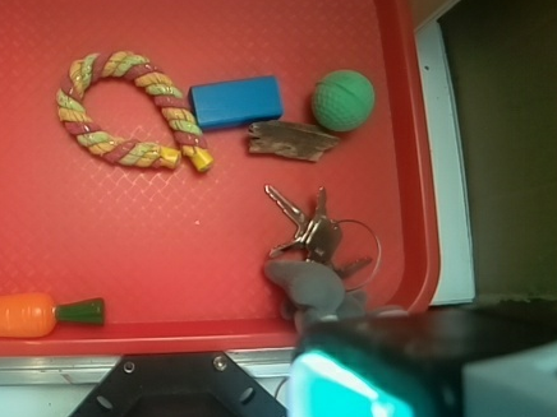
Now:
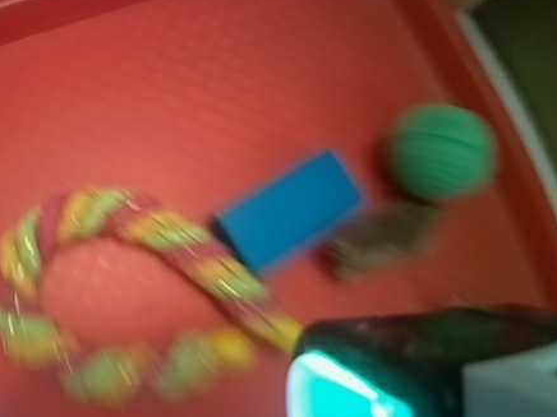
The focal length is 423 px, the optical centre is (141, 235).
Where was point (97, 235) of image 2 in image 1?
[127, 75]
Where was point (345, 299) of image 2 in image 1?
[249, 162]
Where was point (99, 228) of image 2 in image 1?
[125, 72]
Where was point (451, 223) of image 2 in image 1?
[341, 154]
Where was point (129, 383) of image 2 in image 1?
[112, 147]
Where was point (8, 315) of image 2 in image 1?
[65, 97]
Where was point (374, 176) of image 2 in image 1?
[301, 107]
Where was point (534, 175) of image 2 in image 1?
[417, 147]
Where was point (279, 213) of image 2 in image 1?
[226, 96]
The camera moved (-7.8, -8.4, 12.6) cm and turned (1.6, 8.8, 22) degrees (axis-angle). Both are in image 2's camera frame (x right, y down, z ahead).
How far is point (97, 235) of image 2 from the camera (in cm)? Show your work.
Match in image 1: (127, 75)
Lens distortion: small
With the camera's turn undone = (127, 75) rotated by (-1.6, -8.8, -22) degrees = (5, 113)
Parallax in y = 113 - 235 = -122 px
Pixels from centre = 113 - 235 = -122 px
Depth = (focal length * move down - pixels from centre * move ahead) / parallax = (423 * (-8.4) - (-122) * 12.6) / (-122) = (-3553.2 - (-1537.2)) / (-122) = -2016 / (-122) = 16.5 cm
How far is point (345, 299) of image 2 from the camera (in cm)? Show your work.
Match in image 1: (249, 162)
Lens distortion: small
With the camera's turn undone = (249, 162) rotated by (-1.6, -8.8, -22) degrees = (151, 153)
Parallax in x = 151 - 345 = -194 px
Pixels from centre = 151 - 141 = 10 px
Depth = (focal length * move right - pixels from centre * move ahead) / parallax = (423 * (-7.8) - 10 * 12.6) / (-194) = (-3299.4 - 126) / (-194) = -3425.4 / (-194) = 17.7 cm
